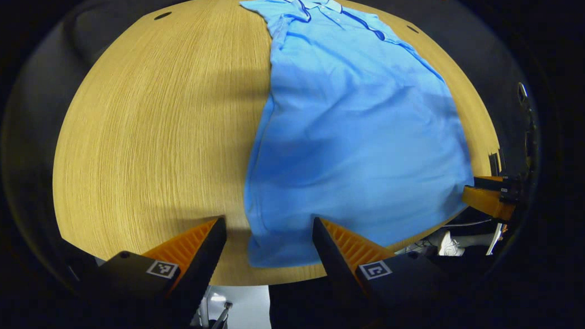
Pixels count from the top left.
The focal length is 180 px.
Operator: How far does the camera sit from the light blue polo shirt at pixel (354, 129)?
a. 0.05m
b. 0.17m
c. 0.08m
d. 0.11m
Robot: b
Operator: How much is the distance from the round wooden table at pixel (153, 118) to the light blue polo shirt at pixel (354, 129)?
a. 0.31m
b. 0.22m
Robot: b
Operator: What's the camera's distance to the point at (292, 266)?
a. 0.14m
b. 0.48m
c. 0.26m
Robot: a
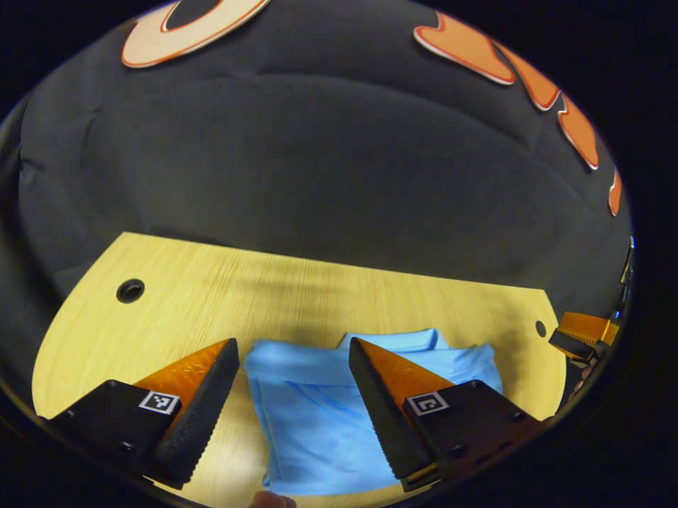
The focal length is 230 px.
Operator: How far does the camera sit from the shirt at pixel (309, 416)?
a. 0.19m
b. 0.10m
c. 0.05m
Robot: a
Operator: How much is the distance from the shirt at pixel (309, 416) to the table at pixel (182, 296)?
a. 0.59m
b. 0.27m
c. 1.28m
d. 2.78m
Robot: b
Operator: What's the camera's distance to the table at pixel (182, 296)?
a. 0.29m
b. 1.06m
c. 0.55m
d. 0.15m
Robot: a
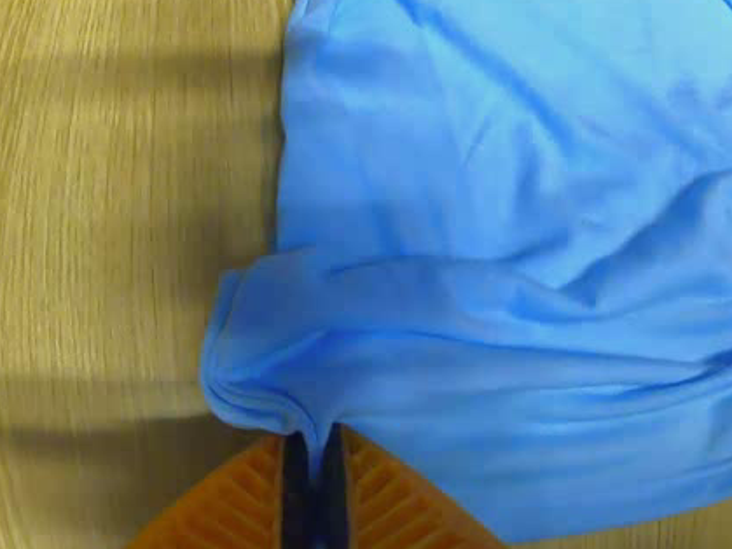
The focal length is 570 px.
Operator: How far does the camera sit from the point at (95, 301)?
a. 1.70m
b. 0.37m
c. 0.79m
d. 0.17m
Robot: d
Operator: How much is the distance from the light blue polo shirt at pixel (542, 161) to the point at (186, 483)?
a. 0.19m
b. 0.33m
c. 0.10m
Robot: a
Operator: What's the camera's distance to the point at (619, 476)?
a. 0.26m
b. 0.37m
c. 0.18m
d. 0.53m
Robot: c
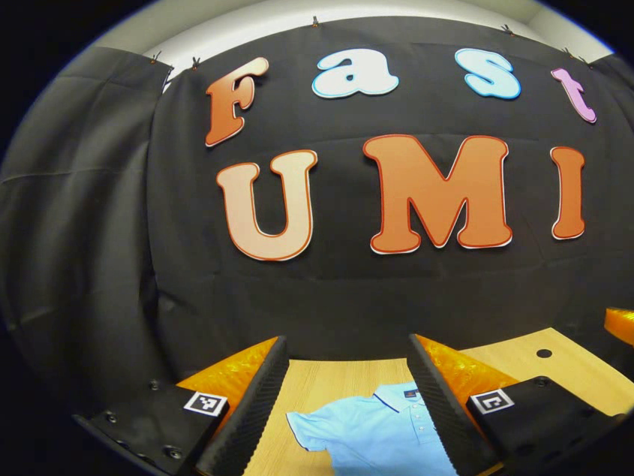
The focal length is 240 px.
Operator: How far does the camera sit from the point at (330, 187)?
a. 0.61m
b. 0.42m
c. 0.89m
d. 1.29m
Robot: a
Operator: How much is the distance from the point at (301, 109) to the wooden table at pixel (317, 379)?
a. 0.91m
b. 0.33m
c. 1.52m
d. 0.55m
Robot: a
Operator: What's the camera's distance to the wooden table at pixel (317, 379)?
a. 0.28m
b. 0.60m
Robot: b
